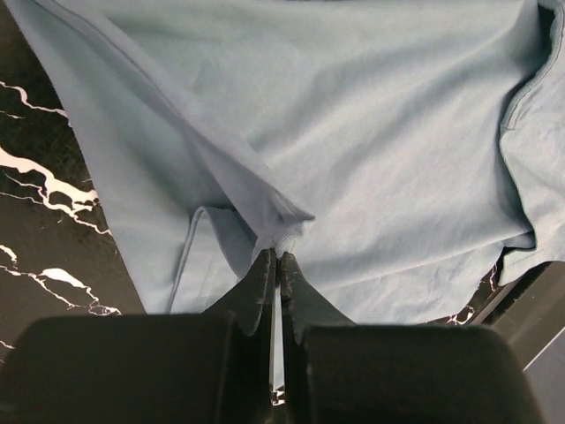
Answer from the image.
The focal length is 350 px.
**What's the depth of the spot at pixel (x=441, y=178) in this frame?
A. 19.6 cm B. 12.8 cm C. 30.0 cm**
C. 30.0 cm

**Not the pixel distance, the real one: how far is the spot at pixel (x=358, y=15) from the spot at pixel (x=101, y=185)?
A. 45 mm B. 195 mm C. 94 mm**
B. 195 mm

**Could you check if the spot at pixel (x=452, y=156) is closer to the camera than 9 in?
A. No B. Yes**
A. No

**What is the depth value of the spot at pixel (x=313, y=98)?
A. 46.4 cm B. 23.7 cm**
B. 23.7 cm

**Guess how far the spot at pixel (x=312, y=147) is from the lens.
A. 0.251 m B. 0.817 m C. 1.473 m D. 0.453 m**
A. 0.251 m

